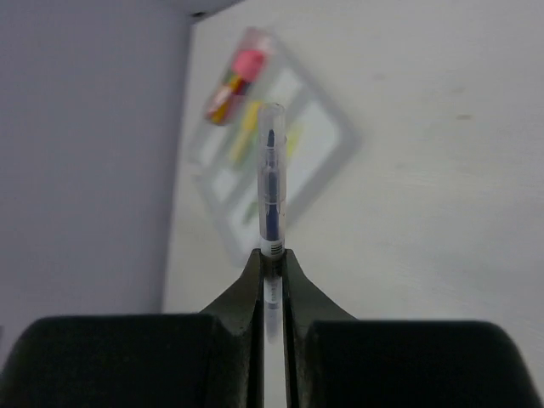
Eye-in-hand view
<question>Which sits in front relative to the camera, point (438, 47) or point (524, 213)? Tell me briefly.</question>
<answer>In the comparison between point (438, 47) and point (524, 213), the closer to the camera is point (524, 213).</answer>
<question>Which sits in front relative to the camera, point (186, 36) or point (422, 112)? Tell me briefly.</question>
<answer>In the comparison between point (186, 36) and point (422, 112), the closer to the camera is point (422, 112).</answer>
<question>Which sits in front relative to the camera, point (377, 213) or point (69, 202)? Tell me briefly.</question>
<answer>In the comparison between point (377, 213) and point (69, 202), the closer to the camera is point (377, 213).</answer>
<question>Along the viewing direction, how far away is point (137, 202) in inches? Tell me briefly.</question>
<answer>In camera coordinates, point (137, 202) has a depth of 28 in.</answer>
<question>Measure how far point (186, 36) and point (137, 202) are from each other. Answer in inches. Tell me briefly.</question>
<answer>The distance from point (186, 36) to point (137, 202) is 15 in.</answer>
